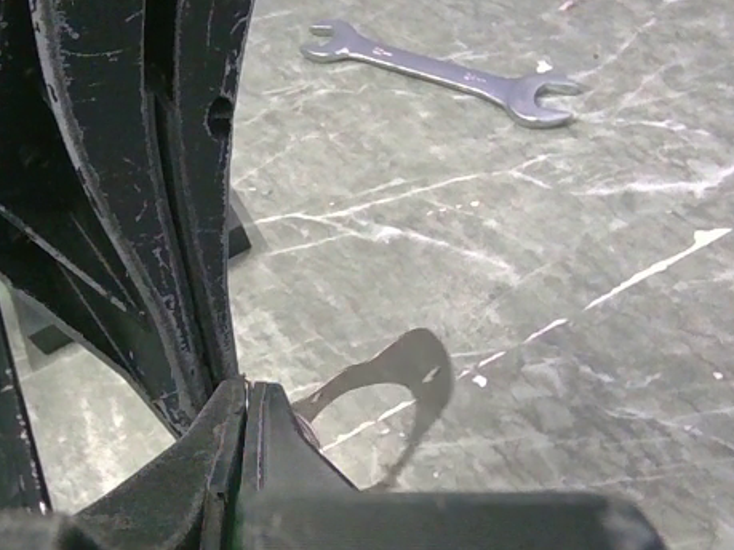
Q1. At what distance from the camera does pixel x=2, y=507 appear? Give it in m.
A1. 0.383 m

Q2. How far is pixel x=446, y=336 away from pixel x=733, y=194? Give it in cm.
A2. 19.7 cm

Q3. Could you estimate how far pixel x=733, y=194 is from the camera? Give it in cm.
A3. 45.2 cm

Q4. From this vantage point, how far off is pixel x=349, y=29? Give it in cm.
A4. 58.5 cm

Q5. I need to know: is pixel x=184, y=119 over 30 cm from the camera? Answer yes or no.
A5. no

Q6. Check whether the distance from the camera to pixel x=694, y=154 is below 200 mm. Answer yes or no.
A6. no

